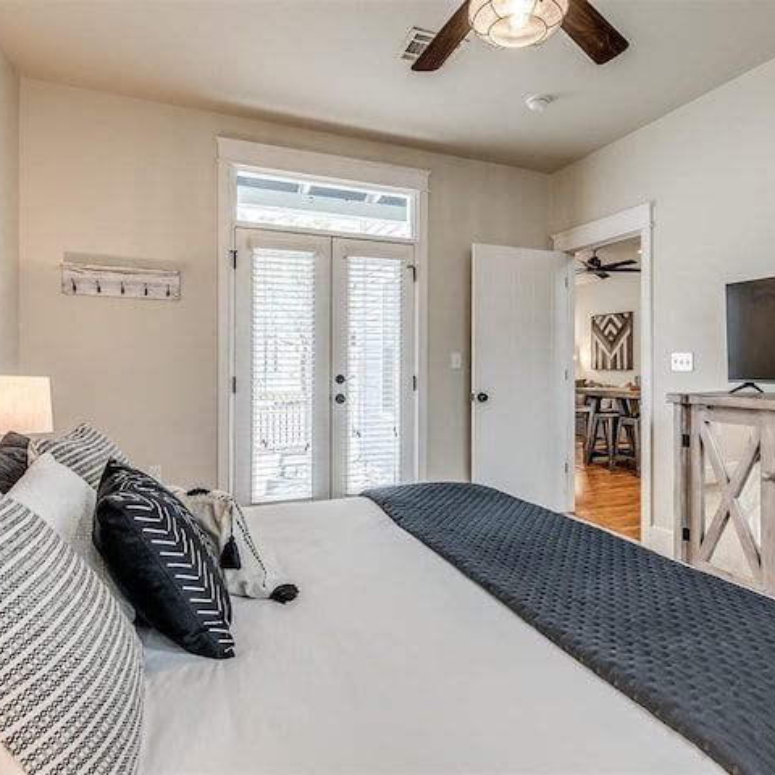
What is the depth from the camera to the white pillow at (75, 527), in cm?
113.5
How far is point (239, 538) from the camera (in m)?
1.44
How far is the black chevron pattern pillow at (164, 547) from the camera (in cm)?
108.2
